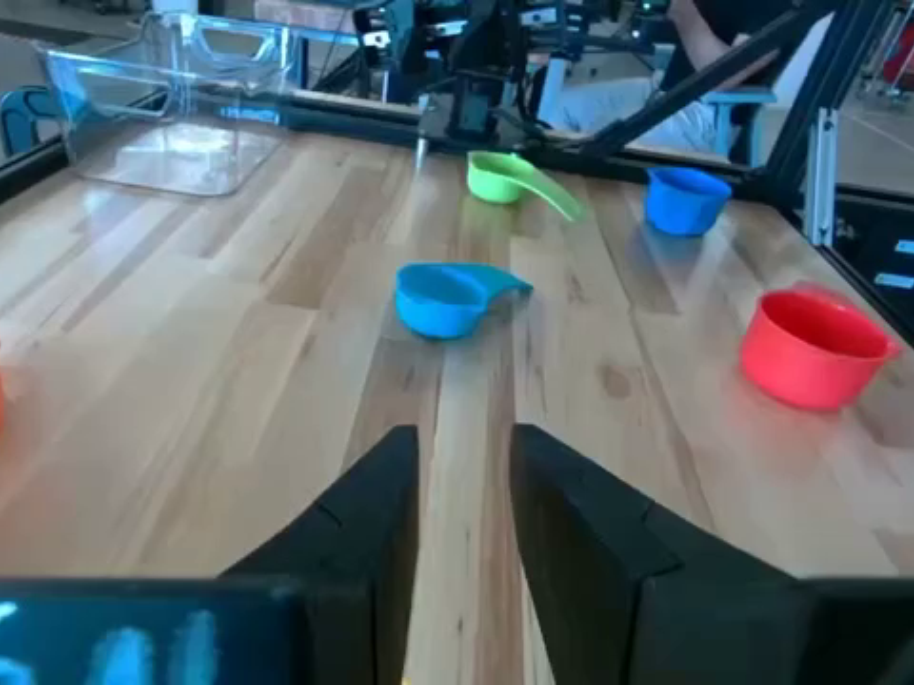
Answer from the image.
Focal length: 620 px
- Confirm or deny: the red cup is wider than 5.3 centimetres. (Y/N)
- Y
